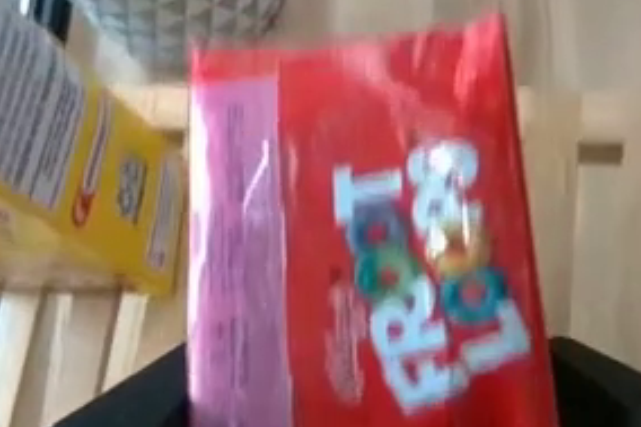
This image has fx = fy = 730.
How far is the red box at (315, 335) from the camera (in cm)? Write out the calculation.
Real span ≈ 4.0 cm
Opposite edges: (191, 348), (541, 313)
Span in pixels = √((541 - 191)² + (348 - 313)²) = 352 px
Depth = focal length × real span / span in pixels = 730 × 4.0 / 352 = 8.3 cm
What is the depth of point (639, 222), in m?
0.198
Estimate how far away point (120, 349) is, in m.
0.223
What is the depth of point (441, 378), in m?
0.081
